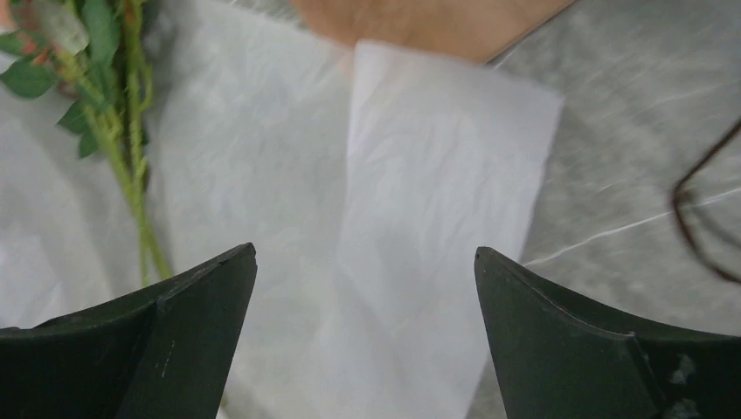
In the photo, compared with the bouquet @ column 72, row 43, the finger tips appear lower.
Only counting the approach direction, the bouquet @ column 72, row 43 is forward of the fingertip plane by 20.8 cm.
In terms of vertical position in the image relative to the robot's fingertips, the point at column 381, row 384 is further down.
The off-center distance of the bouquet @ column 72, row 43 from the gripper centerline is 23.6 cm left.
